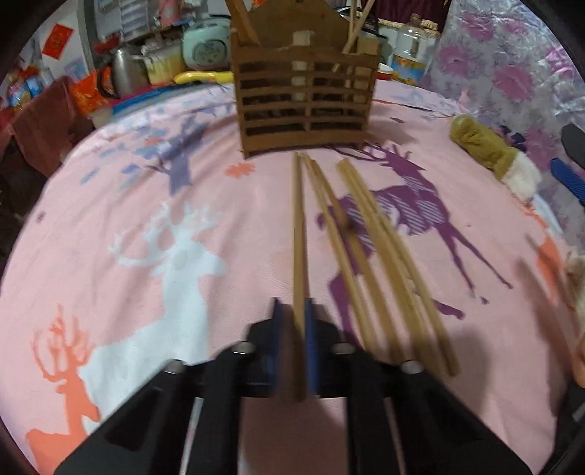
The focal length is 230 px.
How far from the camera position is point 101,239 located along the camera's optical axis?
0.480ft

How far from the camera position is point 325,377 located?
6.9cm

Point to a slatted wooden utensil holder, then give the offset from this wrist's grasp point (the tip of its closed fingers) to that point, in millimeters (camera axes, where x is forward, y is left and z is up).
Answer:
[305,99], offset (51, -12, 179)

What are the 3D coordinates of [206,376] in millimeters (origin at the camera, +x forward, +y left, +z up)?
(61, 29, -42)

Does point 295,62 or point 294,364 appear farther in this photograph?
point 295,62

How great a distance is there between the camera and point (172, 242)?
0.149m

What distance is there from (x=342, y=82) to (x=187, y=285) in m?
0.224

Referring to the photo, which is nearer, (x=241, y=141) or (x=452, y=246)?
(x=452, y=246)

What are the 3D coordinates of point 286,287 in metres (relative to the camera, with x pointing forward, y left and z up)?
(0.134, 0.004, -0.023)

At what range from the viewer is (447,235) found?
16.3 cm

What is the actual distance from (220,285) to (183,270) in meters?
0.030

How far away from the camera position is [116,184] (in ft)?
0.621

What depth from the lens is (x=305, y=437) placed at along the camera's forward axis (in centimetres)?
8.4

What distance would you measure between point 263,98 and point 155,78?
0.779 m

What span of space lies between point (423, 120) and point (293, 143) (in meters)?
0.305

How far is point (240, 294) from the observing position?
130mm

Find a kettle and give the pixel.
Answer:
[126,71]

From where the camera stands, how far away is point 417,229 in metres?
0.166

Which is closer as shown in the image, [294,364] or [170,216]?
[294,364]
